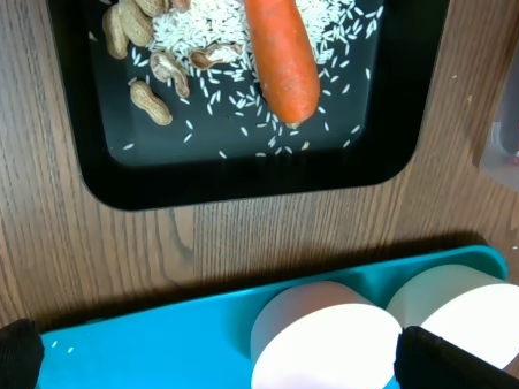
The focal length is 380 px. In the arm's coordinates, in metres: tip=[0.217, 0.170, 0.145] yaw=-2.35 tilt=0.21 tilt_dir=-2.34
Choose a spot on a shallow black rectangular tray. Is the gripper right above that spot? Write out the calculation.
Shallow black rectangular tray: pixel (168, 174)
Where the gripper would land: (166, 157)
Gap right in the image ≈ 0.000 m
Gap up in the image ≈ -0.010 m
Image right, in the arm's axes = (cos(yaw), sin(yaw)) = (cos(-2.35), sin(-2.35)) = (-0.703, -0.711)
Image up, in the arm's axes = (-sin(yaw), cos(yaw)) = (0.711, -0.703)
Move = gap right × image right + gap up × image up = 0.000 × (-0.703, -0.711) + (-0.010) × (0.711, -0.703) = (-0.007, 0.007) m
New position = tip + move = (0.217, 0.170) + (-0.007, 0.007) = (0.210, 0.177) m
Distance to move = √((-0.007)² + 0.007²) = 0.010 m
Lined up (within 0.02 m)? 0.010 < 0.02, so yes
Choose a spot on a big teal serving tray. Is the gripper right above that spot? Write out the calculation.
Big teal serving tray: pixel (155, 360)
Where the gripper would land: (166, 157)
Gap right in the image ≈ -0.017 m
Gap up in the image ≈ -0.170 m
Image right, in the arm's axes = (cos(yaw), sin(yaw)) = (cos(-2.35), sin(-2.35)) = (-0.703, -0.711)
Image up, in the arm's axes = (-sin(yaw), cos(yaw)) = (0.711, -0.703)
Move = gap right × image right + gap up × image up = -0.017 × (-0.703, -0.711) + (-0.170) × (0.711, -0.703) = (-0.109, 0.132) m
New position = tip + move = (0.217, 0.170) + (-0.109, 0.132) = (0.108, 0.302) m
Distance to move = √((-0.109)² + 0.132²) = 0.171 m
Lined up (within 0.02 m)? 0.171 ≥ 0.02, so no
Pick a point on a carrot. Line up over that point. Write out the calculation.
Carrot: pixel (283, 53)
Where the gripper would land: (166, 157)
Gap right in the image ≈ 0.058 m
Gap up in the image ≈ 0.060 m
Image right, in the arm's axes = (cos(yaw), sin(yaw)) = (cos(-2.35), sin(-2.35)) = (-0.703, -0.711)
Image up, in the arm's axes = (-sin(yaw), cos(yaw)) = (0.711, -0.703)
Move = gap right × image right + gap up × image up = 0.058 × (-0.703, -0.711) + 0.060 × (0.711, -0.703) = (0.002, -0.083) m
New position = tip + move = (0.217, 0.170) + (0.002, -0.083) = (0.219, 0.087) m
Distance to move = √(0.002² + (-0.083)²) = 0.083 m
Lined up to begin with (within 0.02 m)? 0.083 ≥ 0.02, so no
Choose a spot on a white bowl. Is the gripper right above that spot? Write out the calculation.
White bowl: pixel (475, 310)
Where the gripper would land: (166, 157)
Gap right in the image ≈ 0.223 m
Gap up in the image ≈ -0.117 m
Image right, in the arm's axes = (cos(yaw), sin(yaw)) = (cos(-2.35), sin(-2.35)) = (-0.703, -0.711)
Image up, in the arm's axes = (-sin(yaw), cos(yaw)) = (0.711, -0.703)
Move = gap right × image right + gap up × image up = 0.223 × (-0.703, -0.711) + (-0.117) × (0.711, -0.703) = (-0.240, -0.076) m
New position = tip + move = (0.217, 0.170) + (-0.240, -0.076) = (-0.023, 0.094) m
Distance to move = √((-0.240)² + (-0.076)²) = 0.252 m
Lined up (within 0.02 m)? 0.252 ≥ 0.02, so no
